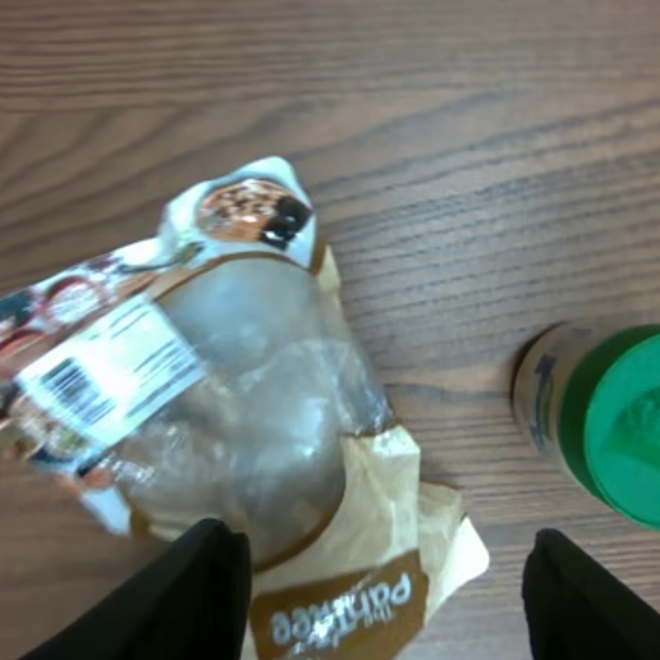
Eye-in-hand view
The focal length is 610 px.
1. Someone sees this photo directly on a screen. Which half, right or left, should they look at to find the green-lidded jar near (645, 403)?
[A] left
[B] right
B
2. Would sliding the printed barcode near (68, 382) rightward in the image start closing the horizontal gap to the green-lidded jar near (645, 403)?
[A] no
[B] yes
B
